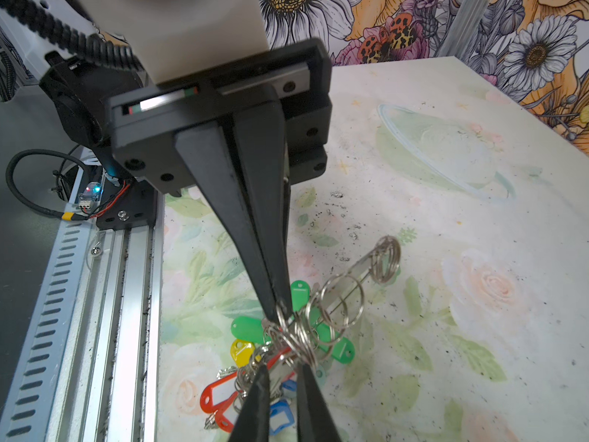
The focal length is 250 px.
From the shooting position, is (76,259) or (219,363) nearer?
(219,363)

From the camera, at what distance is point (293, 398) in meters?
0.191

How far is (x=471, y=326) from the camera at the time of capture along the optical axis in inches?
10.79

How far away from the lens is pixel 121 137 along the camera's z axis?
10.0cm

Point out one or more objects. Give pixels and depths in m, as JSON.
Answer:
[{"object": "red key tags", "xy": [219, 393], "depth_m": 0.218}]

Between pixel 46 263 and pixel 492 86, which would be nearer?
pixel 46 263

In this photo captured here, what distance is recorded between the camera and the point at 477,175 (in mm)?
419

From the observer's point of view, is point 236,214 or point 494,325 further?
point 494,325

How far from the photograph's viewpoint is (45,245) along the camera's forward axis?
29.4 cm

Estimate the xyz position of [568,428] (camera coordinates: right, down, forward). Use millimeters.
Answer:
(246, 173, 227)

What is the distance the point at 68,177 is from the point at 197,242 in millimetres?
236

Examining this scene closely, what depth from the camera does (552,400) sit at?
23.9cm

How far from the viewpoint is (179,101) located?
0.104 m

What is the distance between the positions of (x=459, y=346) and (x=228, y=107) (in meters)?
0.301

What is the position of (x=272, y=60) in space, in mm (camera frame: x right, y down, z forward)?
(-10, -64, 111)

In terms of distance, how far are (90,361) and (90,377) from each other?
14mm

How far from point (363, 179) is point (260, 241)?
1.069 feet

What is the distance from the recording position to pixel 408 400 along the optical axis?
0.229m
